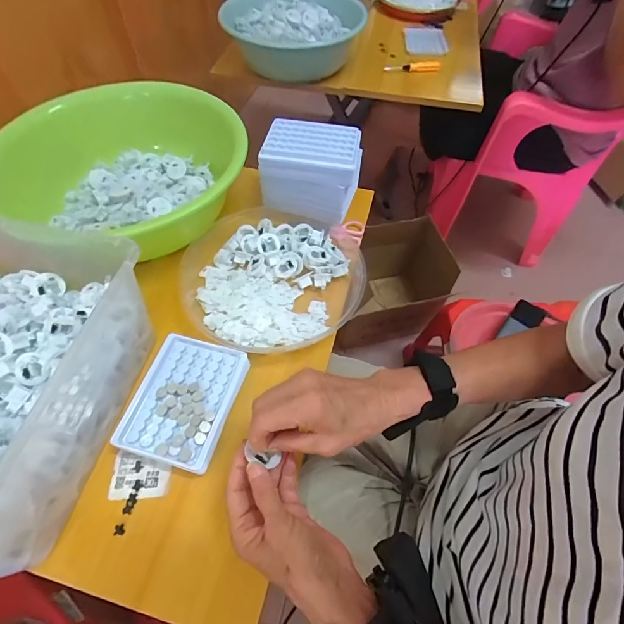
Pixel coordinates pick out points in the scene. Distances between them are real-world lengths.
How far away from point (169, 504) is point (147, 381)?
0.416 feet

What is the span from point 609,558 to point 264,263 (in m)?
0.434

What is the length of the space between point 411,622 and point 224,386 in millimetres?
260

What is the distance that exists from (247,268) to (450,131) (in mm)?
615

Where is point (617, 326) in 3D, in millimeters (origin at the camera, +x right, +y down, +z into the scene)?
(220, 10, 272)

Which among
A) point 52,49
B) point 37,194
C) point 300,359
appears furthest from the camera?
point 52,49

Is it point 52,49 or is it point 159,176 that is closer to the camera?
point 159,176

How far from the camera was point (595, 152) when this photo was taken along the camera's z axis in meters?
0.898

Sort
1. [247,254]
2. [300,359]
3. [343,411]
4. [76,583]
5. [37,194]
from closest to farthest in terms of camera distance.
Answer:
[343,411] → [76,583] → [300,359] → [247,254] → [37,194]

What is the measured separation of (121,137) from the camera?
61.9 cm

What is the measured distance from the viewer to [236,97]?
1469 mm

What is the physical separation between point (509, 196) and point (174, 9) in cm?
120.6

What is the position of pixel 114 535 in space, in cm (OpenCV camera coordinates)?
(-18.5, 20.9, 35.4)

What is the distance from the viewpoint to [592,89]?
866mm

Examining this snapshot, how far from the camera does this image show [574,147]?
0.865m

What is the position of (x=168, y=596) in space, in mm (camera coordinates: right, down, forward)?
(-124, 246, 327)

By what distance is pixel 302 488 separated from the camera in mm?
408

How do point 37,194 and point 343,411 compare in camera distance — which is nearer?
point 343,411

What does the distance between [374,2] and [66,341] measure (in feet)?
3.556

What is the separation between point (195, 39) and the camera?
1249 millimetres

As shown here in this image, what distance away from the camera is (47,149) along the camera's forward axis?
0.562 meters

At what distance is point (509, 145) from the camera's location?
0.879 m

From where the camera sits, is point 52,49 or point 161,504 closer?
point 161,504
